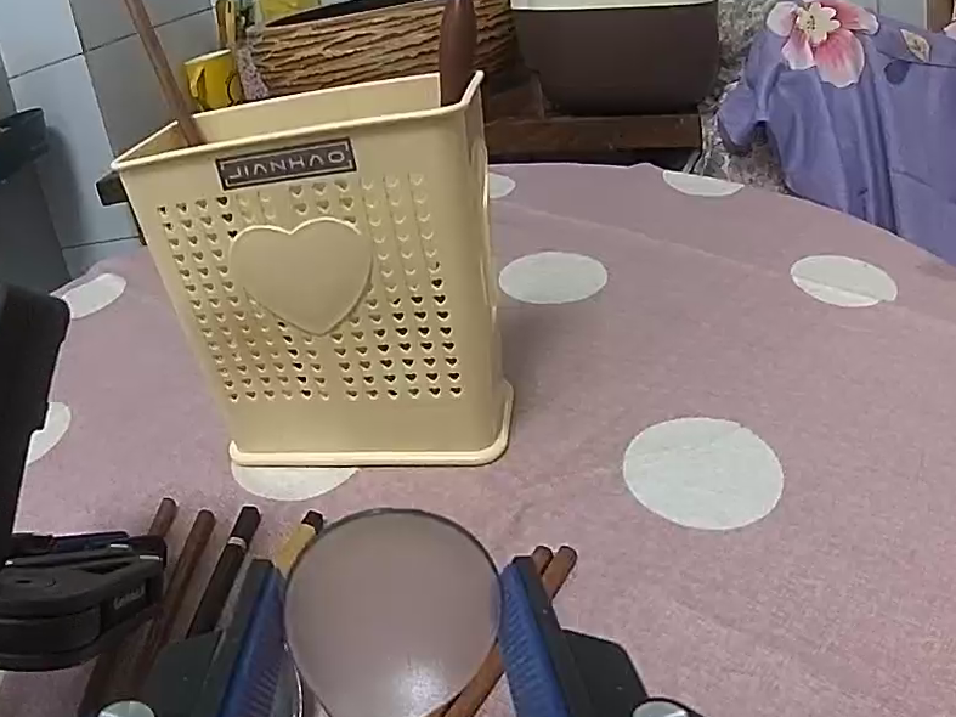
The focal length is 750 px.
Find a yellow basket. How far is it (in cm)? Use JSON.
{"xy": [321, 249], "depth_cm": 27.6}
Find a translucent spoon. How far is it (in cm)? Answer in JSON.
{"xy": [395, 594], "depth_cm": 12.9}
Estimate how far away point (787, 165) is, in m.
0.69
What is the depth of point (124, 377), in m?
0.45
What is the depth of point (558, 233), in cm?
50.7
